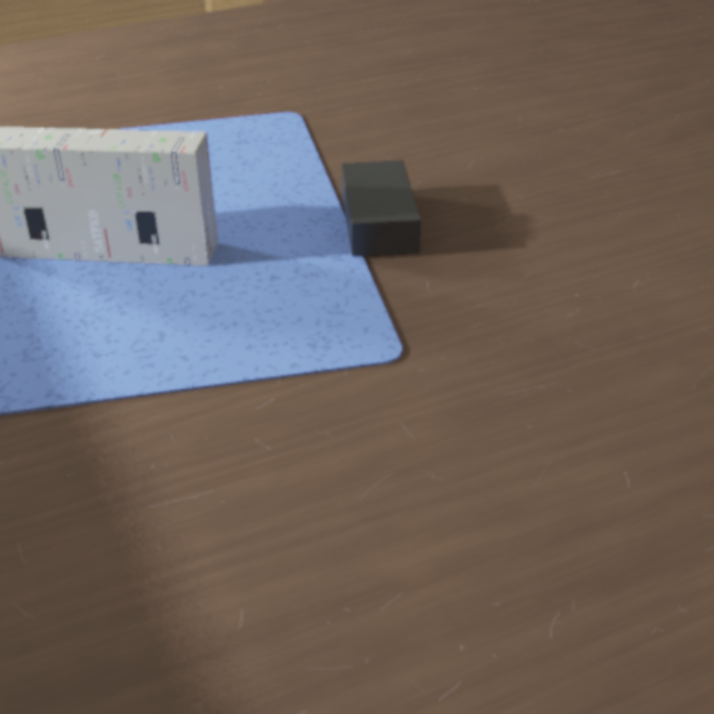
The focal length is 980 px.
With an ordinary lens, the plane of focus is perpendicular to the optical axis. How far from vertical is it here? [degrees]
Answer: 36 degrees.
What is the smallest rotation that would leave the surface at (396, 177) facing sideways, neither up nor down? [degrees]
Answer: 90 degrees.
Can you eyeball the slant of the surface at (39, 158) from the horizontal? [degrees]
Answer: 90 degrees.
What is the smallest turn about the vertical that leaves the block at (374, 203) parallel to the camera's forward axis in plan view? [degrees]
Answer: 5 degrees.
